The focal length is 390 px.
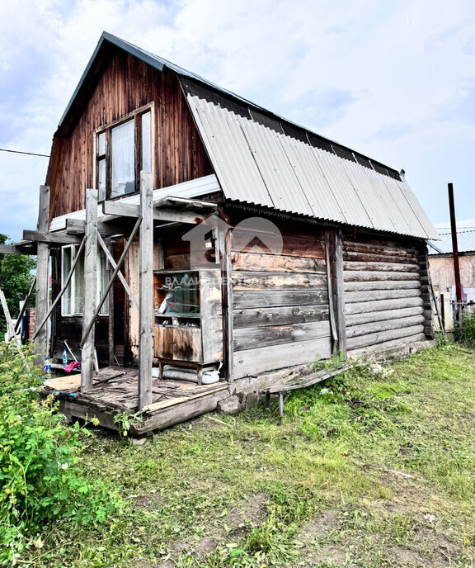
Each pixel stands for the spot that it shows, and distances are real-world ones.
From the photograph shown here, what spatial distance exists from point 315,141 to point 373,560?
339 inches

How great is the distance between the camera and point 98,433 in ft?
16.9

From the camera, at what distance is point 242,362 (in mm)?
6523

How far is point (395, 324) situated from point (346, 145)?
16.9 feet

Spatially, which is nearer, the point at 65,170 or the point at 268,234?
the point at 268,234

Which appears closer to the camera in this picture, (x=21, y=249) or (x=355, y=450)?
(x=355, y=450)

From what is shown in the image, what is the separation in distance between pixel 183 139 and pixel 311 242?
3251 mm

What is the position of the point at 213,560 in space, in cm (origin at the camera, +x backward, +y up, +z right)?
(-274, -193, -16)

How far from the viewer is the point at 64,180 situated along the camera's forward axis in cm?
980

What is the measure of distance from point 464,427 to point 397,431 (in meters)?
1.03

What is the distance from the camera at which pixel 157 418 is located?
4844 mm

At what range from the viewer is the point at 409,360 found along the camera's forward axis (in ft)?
33.9

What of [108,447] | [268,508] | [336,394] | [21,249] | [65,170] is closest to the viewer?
[268,508]

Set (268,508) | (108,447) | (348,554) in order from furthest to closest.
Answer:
(108,447) → (268,508) → (348,554)

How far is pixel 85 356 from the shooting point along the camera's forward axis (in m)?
5.54

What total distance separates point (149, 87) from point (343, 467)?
24.5ft

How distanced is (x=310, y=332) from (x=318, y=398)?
1.69 meters

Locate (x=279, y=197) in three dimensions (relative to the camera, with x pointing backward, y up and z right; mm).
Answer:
(-6836, 1503, 726)

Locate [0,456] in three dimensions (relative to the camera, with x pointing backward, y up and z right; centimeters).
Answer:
(-271, -119, -164)

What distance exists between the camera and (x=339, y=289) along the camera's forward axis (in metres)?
8.58

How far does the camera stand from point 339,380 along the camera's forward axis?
7098mm

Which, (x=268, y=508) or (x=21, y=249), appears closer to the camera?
(x=268, y=508)

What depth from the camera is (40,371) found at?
5.16 metres
